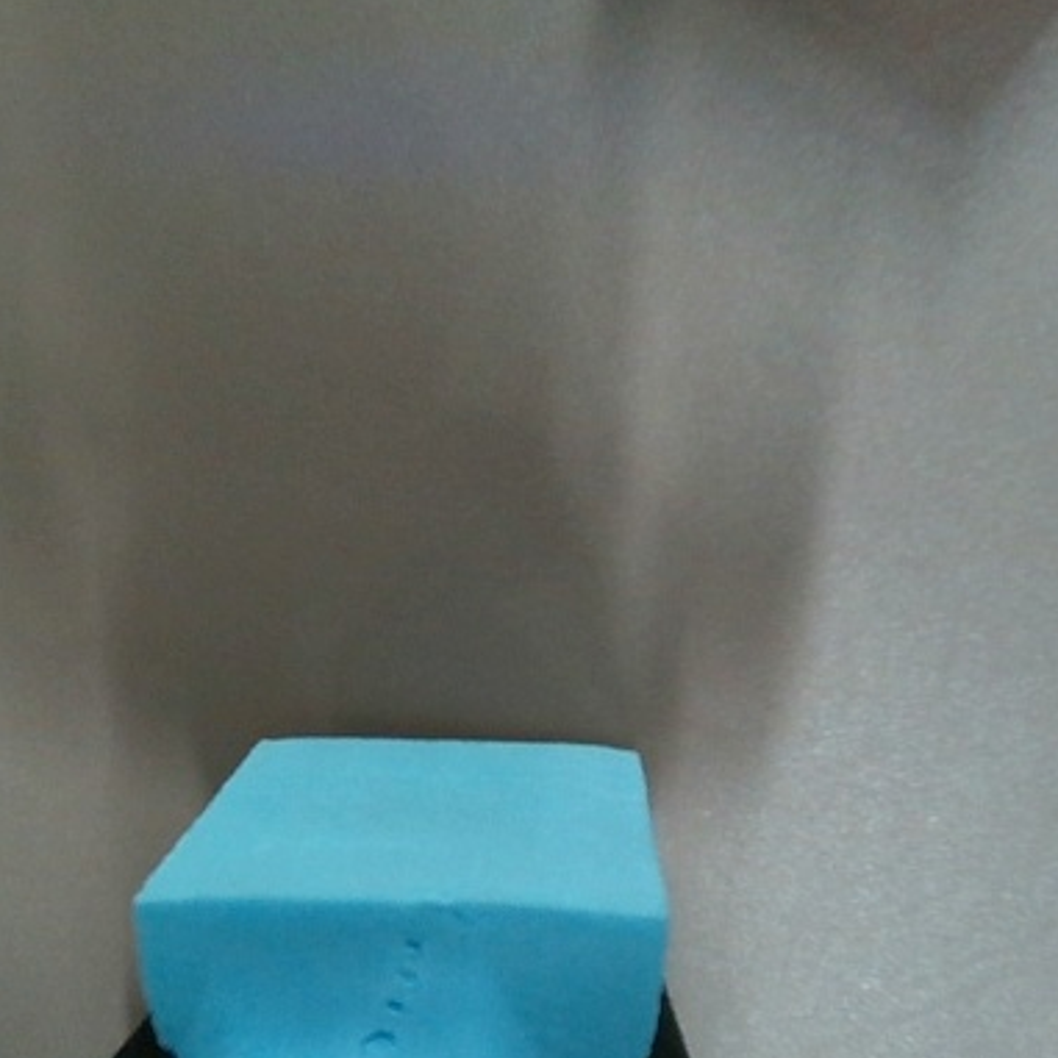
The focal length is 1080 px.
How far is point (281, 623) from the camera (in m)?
0.178
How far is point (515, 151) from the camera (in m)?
0.153
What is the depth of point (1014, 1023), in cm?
17.6
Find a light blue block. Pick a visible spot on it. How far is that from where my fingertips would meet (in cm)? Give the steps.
Where the fingertips would meet: at (421, 1052), depth ≈ 16.4 cm
Light blue block: at (404, 937), depth ≈ 11.8 cm
Forward = object depth − fingertip depth = 11.8 − 16.4 = -4.6 cm
Right of the fingertips ≈ 0.1 cm
Down from the fingertips ≈ -3.0 cm
Distance = √(forward² + right² + down²) = √((-4.6)² + 0.1² + (-3.0)²) = 5.5 cm
